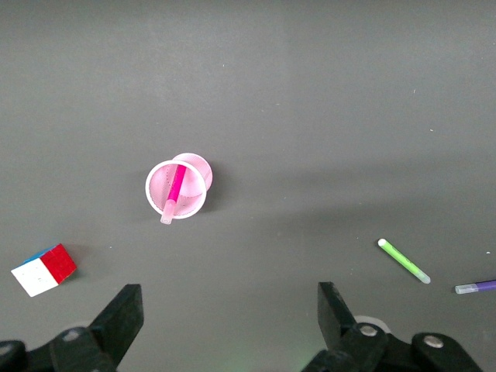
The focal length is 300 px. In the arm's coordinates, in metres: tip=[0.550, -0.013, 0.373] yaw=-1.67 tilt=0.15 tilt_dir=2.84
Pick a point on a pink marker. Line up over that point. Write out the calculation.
Pink marker: pixel (167, 213)
Spot straight below the gripper: (250, 175)
Error right in the picture ≈ -0.120 m
Error up in the picture ≈ -0.036 m
Picture right, in the arm's axes = (cos(yaw), sin(yaw)) = (cos(-1.67), sin(-1.67)) = (-0.099, -0.995)
Picture up, in the arm's axes = (-sin(yaw), cos(yaw)) = (0.995, -0.099)
Move = error right × picture right + error up × picture up = -0.120 × (-0.099, -0.995) + (-0.036) × (0.995, -0.099) = (-0.024, 0.123) m
New position = tip + move = (0.550, -0.013) + (-0.024, 0.123) = (0.526, 0.110) m
Length of the move = √((-0.024)² + 0.123²) = 0.125 m
Lined up to begin with (within 0.02 m)? 0.125 ≥ 0.02, so no
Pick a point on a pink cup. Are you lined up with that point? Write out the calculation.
Pink cup: pixel (156, 198)
Spot straight below the gripper: (250, 175)
Error right in the picture ≈ -0.143 m
Error up in the picture ≈ -0.018 m
Picture right, in the arm's axes = (cos(yaw), sin(yaw)) = (cos(-1.67), sin(-1.67)) = (-0.099, -0.995)
Picture up, in the arm's axes = (-sin(yaw), cos(yaw)) = (0.995, -0.099)
Move = error right × picture right + error up × picture up = -0.143 × (-0.099, -0.995) + (-0.018) × (0.995, -0.099) = (-0.004, 0.144) m
New position = tip + move = (0.550, -0.013) + (-0.004, 0.144) = (0.546, 0.131) m
Length of the move = √((-0.004)² + 0.144²) = 0.144 m
Lined up (within 0.02 m)? 0.144 ≥ 0.02, so no
